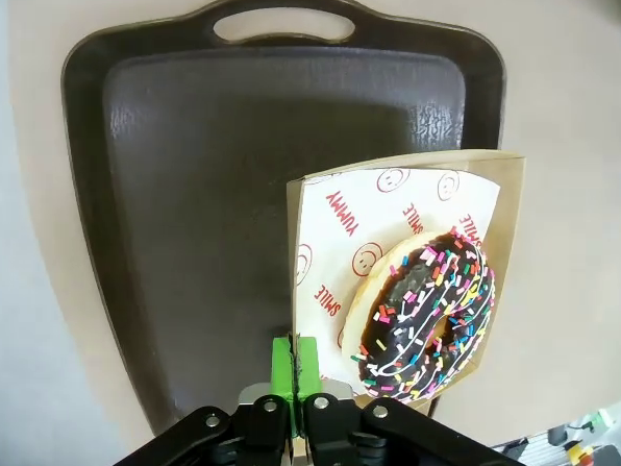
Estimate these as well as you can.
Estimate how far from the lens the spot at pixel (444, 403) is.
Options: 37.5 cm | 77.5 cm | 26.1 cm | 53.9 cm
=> 37.5 cm
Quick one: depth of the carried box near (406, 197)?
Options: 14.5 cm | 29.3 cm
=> 14.5 cm
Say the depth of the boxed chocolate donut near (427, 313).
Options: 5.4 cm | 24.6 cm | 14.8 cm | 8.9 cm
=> 14.8 cm
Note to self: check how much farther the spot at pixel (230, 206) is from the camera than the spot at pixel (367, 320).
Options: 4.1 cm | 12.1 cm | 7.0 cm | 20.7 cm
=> 12.1 cm
